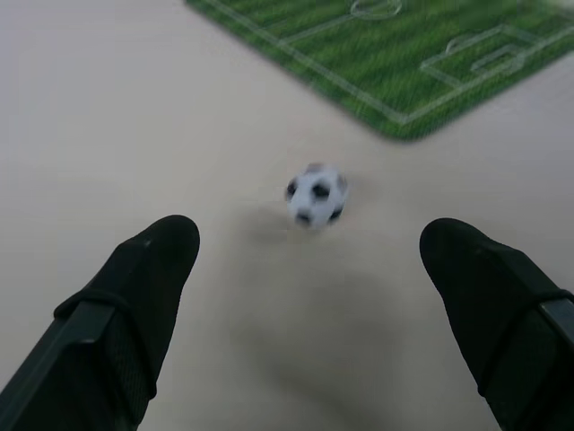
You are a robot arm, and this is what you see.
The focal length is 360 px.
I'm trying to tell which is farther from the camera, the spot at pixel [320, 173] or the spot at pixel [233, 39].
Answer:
spot at pixel [233, 39]
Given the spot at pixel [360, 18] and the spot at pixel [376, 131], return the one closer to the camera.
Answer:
spot at pixel [376, 131]
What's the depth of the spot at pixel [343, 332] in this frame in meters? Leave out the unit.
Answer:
0.107
